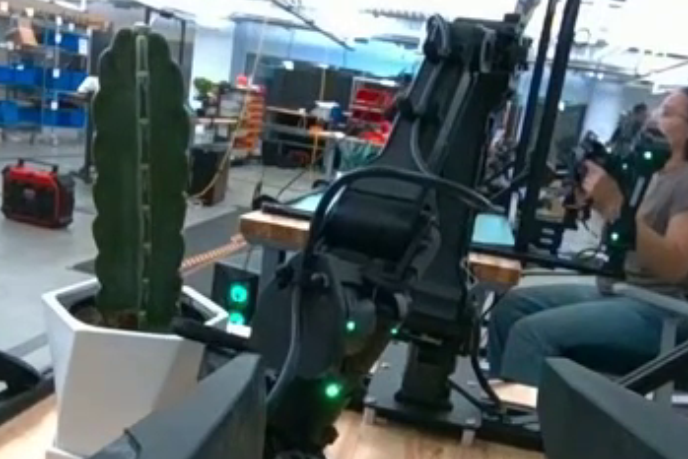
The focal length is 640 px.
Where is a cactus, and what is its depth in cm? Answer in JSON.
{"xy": [140, 99], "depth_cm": 46.3}
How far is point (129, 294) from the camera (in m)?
0.507
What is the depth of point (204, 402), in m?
0.084
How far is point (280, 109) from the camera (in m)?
5.146
